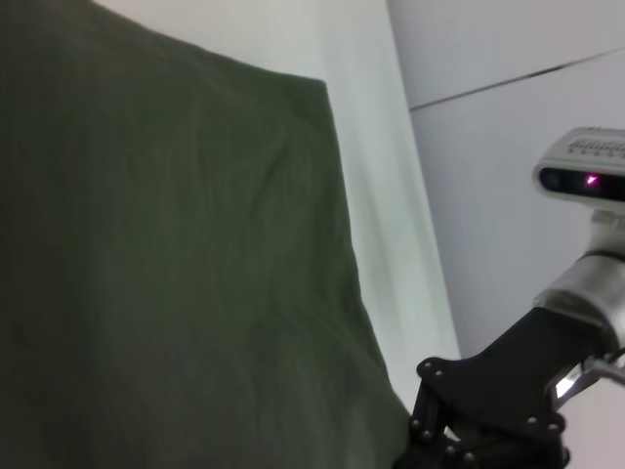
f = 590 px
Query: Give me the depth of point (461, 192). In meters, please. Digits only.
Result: 0.841
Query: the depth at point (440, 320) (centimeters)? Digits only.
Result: 73.8
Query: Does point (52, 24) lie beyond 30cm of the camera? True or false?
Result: False
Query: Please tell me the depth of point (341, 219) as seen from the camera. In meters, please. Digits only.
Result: 0.376
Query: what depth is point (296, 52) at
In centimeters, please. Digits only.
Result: 44.6
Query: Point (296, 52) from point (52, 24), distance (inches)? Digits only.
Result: 11.0
